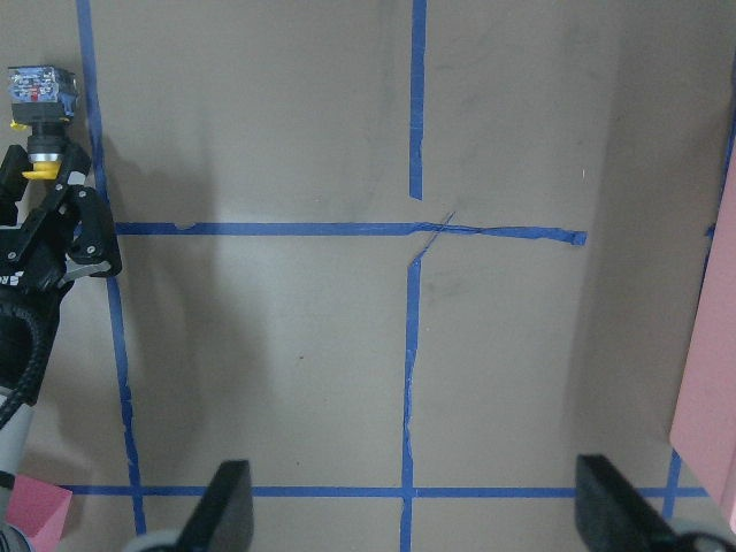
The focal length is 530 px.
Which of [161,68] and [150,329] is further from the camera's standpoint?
[150,329]

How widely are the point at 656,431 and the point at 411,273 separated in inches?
10.07

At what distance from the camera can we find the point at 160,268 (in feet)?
1.396

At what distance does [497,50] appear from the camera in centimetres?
38.5

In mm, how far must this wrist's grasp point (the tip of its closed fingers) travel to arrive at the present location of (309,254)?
279

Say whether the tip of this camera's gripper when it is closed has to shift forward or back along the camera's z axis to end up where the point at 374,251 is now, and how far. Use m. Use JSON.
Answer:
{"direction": "forward", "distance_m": 0.261}

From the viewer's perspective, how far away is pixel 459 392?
0.451m

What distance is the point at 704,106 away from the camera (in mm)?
393

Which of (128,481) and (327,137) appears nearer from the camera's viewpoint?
(327,137)

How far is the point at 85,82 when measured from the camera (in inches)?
15.43

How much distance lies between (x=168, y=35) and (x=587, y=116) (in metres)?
0.311

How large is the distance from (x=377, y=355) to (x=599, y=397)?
19.1cm

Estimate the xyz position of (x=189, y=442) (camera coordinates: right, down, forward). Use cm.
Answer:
(-15.7, 14.3, 46.4)

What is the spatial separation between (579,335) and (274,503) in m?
0.303

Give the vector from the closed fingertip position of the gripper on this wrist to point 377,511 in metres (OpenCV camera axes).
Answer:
(-0.005, 0.152, 0.319)

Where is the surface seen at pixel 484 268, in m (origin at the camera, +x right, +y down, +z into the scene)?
(0.091, -0.008, 0.424)

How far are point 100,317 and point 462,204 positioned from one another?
0.306m

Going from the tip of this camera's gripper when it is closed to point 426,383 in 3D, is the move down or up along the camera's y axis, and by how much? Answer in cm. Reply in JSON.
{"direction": "down", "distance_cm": 3.1}

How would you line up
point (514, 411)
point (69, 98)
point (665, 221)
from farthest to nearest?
1. point (514, 411)
2. point (665, 221)
3. point (69, 98)

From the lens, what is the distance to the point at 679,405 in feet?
1.470

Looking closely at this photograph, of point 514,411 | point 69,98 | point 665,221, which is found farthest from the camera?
point 514,411

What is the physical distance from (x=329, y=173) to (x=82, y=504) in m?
0.371

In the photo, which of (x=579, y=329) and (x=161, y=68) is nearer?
(x=161, y=68)

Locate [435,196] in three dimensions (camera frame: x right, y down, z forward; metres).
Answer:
(0.050, -0.063, 0.411)

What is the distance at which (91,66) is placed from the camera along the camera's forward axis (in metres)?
0.389

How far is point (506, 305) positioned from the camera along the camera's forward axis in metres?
0.432

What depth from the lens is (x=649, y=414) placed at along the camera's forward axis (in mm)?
455
